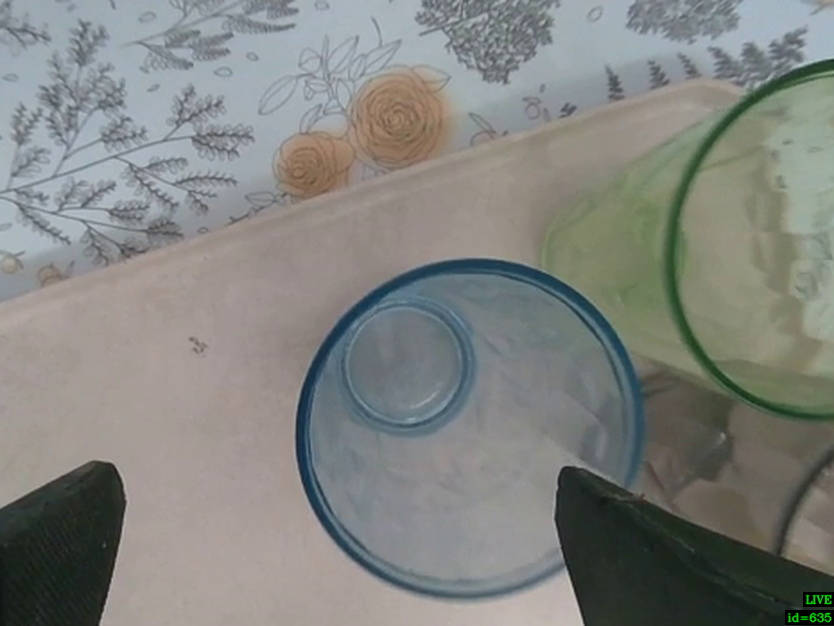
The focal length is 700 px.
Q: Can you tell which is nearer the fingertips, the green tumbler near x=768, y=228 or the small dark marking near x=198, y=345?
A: the green tumbler
